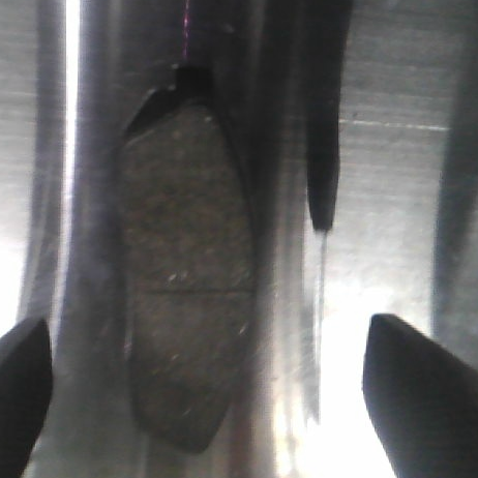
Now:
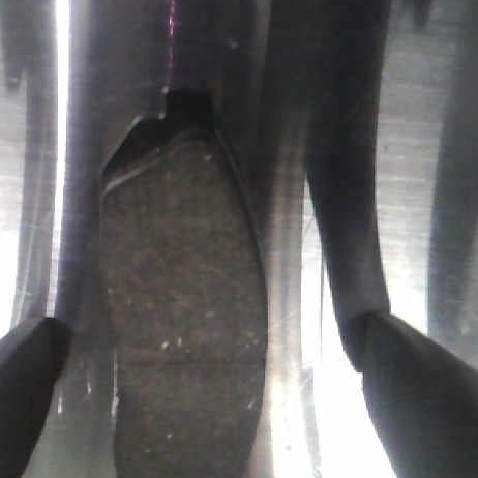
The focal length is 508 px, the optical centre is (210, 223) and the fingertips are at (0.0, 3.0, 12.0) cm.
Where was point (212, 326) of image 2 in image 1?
[210, 261]
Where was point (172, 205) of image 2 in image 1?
[179, 158]
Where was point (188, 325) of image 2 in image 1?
[191, 260]
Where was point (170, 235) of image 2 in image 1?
[177, 183]
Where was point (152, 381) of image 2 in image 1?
[161, 309]
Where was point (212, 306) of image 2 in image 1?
[211, 244]
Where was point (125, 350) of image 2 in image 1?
[139, 282]
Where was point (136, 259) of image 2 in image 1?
[149, 203]
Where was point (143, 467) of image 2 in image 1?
[151, 386]
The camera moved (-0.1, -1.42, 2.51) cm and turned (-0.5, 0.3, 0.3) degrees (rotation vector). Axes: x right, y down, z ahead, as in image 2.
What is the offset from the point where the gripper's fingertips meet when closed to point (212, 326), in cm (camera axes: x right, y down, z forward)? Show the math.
In image 1: (210, 261)
Lens distortion: small
Corrected for the turn = (210, 261) rotated by (0.5, -0.3, -0.3) degrees = (208, 257)
Shift in y = 257 - 326 = -69 px
Pixels from centre = 257 - 223 = 34 px
Depth = (focal length × move down - pixels from centre × move ahead) / shift = (508 × (-1.42) - 34 × 2.51) / (-69) = (-721.36 - 85.34) / (-69) = -806.7 / (-69) = 11.7 cm
Right of the camera = (x - centre x) × depth / focal length = (212 - 210) × 11.7 / 508 = 0.0 cm
Down from the camera = (y - centre y) × depth / focal length = (326 - 223) × 11.7 / 508 = 2.4 cm
From the fingertips = (right, down, depth) - fingertips = (0.0, 2.4, 11.7) - (0.0, 3.0, 12.0) = (0.0, -0.6, -0.3) cm
Would the fingertips close on that exact spot? yes
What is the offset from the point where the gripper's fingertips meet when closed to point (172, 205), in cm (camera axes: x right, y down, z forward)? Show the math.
In image 1: (179, 158)
Lens distortion: small
Corrected for the turn = (179, 158) rotated by (0.5, -0.3, -0.3) degrees = (176, 154)
Shift in y = 154 - 205 = -51 px
Pixels from centre = 154 - 223 = -69 px
Depth = (focal length × move down - pixels from centre × move ahead) / shift = (508 × (-1.42) - (-69) × 2.51) / (-51) = (-721.36 - (-173.19)) / (-51) = -548.17 / (-51) = 10.7 cm
Right of the camera = (x - centre x) × depth / focal length = (172 - 210) × 10.7 / 508 = -0.8 cm
Down from the camera = (y - centre y) × depth / focal length = (205 - 223) × 10.7 / 508 = -0.4 cm
From the fingertips = (right, down, depth) - fingertips = (-0.8, -0.4, 10.7) - (0.0, 3.0, 12.0) = (-0.8, -3.4, -1.3) cm
Would the fingertips close on that exact spot? no
